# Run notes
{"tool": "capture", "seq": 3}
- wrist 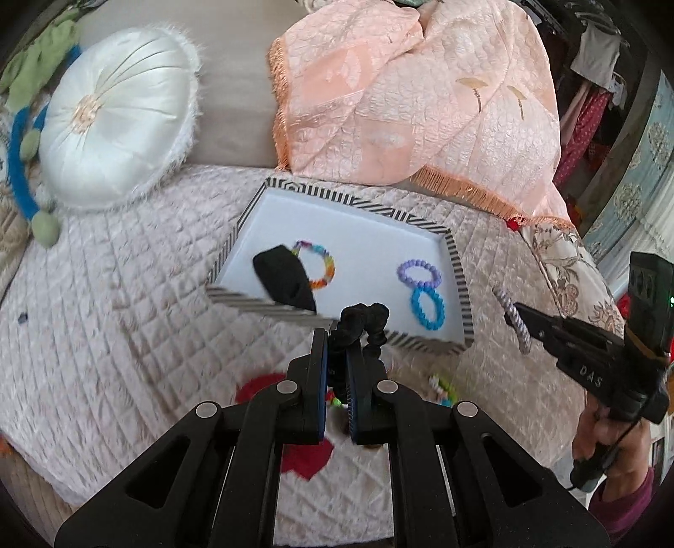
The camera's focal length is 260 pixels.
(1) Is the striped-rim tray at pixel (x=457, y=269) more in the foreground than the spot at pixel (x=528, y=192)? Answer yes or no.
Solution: Yes
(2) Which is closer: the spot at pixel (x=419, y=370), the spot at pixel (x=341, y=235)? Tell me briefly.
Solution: The spot at pixel (x=419, y=370), I think.
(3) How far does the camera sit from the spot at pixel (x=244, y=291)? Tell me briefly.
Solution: The camera is 30.2 centimetres from the spot at pixel (x=244, y=291).
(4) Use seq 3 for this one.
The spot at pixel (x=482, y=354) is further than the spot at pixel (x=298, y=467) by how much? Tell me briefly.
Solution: Roughly 13.2 centimetres.
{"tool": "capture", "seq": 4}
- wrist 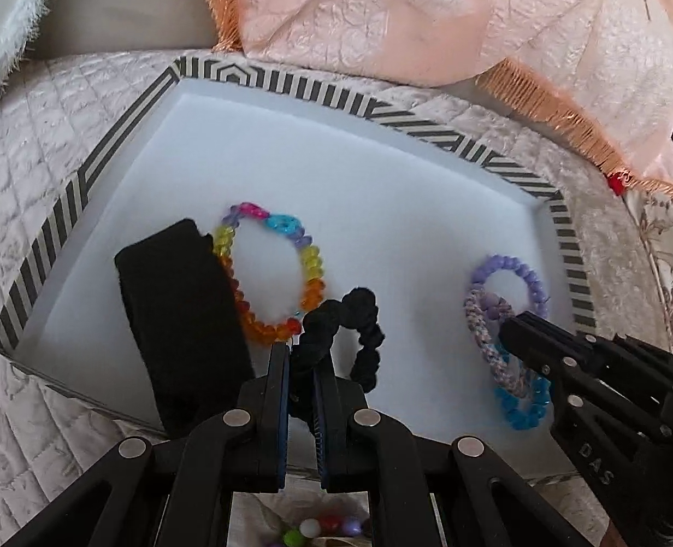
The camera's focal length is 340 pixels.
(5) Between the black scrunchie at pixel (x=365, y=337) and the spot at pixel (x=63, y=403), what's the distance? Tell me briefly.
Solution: Approximately 15.2 centimetres.
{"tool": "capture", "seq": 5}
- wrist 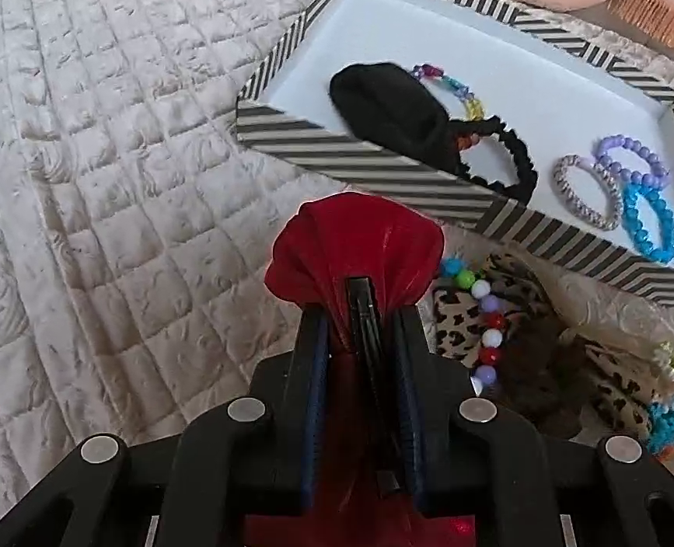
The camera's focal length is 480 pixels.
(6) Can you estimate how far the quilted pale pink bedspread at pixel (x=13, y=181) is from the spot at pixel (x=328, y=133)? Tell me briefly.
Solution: It comes to 18.2 centimetres.
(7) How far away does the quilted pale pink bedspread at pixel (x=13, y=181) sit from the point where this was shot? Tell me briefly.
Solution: It's 22.4 centimetres away.
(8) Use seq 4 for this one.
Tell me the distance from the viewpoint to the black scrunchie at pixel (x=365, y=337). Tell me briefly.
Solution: 15.2 centimetres or so.
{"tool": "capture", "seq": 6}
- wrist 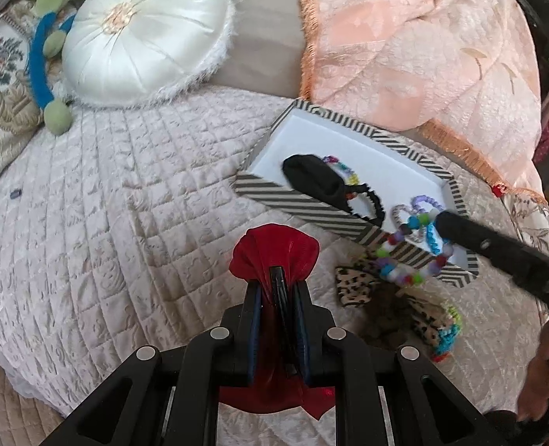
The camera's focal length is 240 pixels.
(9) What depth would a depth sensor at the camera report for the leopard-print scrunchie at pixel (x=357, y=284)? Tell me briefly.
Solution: The leopard-print scrunchie at pixel (x=357, y=284) sits about 22.0 centimetres away.
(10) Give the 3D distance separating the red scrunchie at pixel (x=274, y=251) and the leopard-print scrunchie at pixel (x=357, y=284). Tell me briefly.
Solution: They're about 13.2 centimetres apart.
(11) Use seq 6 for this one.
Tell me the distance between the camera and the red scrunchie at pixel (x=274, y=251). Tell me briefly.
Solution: The depth is 12.5 centimetres.
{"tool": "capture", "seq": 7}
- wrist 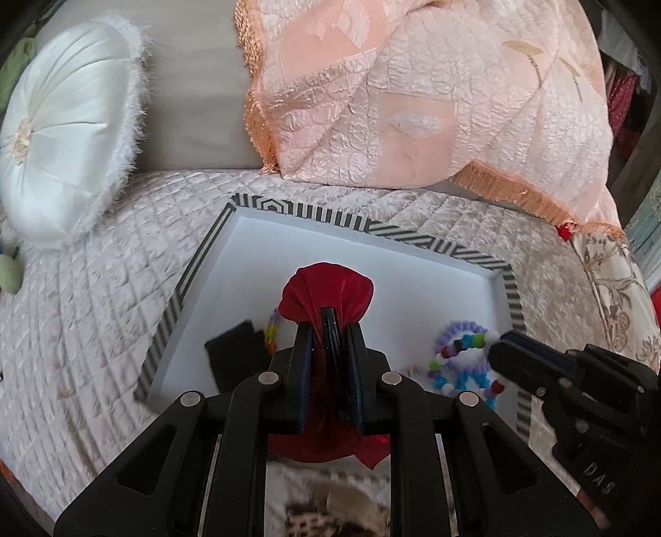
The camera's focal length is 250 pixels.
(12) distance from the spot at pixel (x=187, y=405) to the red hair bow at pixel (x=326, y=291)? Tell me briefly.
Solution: Estimated: 8.4 centimetres.
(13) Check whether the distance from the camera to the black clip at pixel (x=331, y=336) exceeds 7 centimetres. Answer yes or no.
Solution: Yes
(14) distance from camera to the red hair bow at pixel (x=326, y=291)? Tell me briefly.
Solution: 12.7 centimetres.
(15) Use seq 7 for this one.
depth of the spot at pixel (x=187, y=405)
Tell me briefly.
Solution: Looks like 6.2 centimetres.
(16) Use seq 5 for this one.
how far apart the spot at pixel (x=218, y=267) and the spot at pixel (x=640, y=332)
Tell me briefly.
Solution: The distance is about 24.5 centimetres.
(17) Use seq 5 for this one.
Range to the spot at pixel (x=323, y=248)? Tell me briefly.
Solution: The depth is 12.4 centimetres.
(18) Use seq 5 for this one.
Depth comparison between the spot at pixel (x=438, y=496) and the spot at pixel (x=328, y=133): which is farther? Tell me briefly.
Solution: Probably the spot at pixel (x=328, y=133).
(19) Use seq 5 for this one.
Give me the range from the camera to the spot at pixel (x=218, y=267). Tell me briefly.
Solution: 22.8 centimetres or so.
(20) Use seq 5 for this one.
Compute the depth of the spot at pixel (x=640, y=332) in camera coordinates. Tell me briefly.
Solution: 24.9 centimetres from the camera.
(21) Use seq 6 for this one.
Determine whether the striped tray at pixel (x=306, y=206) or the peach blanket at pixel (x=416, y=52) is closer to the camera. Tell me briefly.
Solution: The striped tray is nearer.
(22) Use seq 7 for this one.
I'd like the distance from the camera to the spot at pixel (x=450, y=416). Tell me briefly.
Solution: 6.4 centimetres, roughly.
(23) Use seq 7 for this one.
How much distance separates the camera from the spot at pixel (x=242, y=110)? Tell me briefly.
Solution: Close to 29.7 centimetres.
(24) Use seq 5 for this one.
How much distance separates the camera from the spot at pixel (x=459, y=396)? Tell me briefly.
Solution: It's roughly 8.9 centimetres from the lens.
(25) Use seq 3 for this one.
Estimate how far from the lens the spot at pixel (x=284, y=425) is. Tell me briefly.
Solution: Depth: 6.3 centimetres.
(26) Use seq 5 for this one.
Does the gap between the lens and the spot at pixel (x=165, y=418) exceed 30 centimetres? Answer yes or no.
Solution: No
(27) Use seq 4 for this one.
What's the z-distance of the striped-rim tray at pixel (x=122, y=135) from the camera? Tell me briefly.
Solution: Looks like 15.7 centimetres.
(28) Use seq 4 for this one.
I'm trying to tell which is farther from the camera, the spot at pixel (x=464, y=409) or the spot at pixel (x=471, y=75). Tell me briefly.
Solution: The spot at pixel (x=471, y=75) lies farther out.
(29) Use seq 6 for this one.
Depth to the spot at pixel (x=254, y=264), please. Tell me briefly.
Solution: The depth is 11.9 centimetres.
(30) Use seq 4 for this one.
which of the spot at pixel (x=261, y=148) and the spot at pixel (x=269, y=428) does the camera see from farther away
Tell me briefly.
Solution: I'd go with the spot at pixel (x=261, y=148).
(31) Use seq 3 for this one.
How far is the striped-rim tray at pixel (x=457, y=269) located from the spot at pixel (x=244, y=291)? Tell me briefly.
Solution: It comes to 31.3 centimetres.
